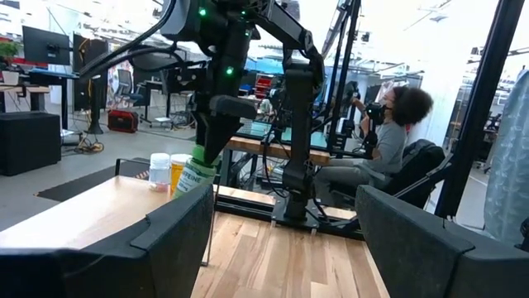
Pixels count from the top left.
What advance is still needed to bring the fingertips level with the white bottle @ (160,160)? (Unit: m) 0.354 m.
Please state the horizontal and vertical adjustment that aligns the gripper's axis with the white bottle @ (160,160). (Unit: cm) 20.4 cm to the left, 12.6 cm down.
